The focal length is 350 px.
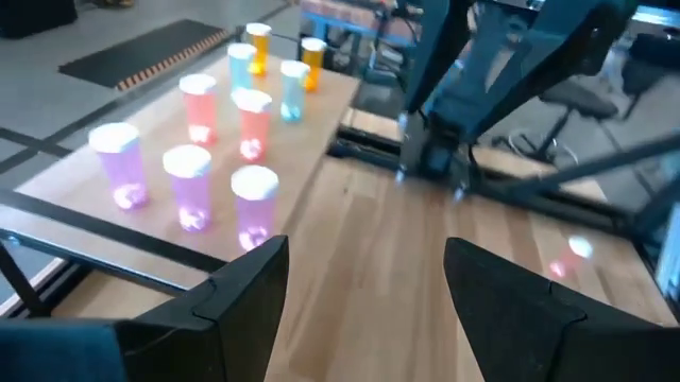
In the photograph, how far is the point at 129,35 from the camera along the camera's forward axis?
2.947 meters

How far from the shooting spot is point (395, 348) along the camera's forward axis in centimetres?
37.2

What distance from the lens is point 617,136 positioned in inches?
113.39

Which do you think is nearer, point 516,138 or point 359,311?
point 359,311

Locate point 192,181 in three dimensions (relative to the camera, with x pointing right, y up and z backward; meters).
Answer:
(-0.098, 0.008, -0.225)

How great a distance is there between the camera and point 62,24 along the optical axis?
2856mm

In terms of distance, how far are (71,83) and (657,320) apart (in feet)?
9.767

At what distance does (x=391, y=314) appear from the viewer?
0.402 metres

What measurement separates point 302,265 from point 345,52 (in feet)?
7.813

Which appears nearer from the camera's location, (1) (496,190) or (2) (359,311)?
(2) (359,311)

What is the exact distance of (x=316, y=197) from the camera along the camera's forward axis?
0.529 m

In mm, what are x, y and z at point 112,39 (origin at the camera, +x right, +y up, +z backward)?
(-1915, 1283, -2834)

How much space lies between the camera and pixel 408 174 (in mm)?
600

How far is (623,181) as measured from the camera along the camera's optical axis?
235.9 cm

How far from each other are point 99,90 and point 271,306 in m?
2.761

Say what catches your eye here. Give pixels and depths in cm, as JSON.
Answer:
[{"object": "light-wood shelf", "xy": [308, 138], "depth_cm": 37.6}]

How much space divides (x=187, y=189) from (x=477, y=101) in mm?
447

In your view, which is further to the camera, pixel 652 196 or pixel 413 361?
pixel 652 196
